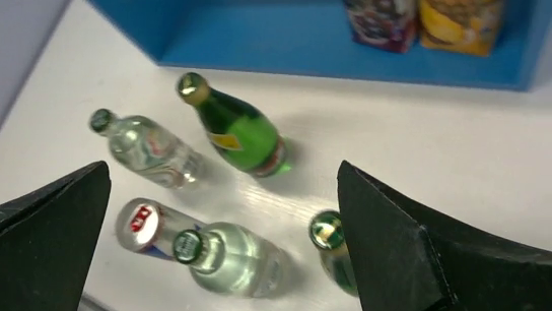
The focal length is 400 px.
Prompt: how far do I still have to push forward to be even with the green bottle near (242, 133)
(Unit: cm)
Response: Something like 17.1 cm.

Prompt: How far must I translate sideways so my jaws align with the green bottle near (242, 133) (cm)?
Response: It comes to 1.0 cm to the right.

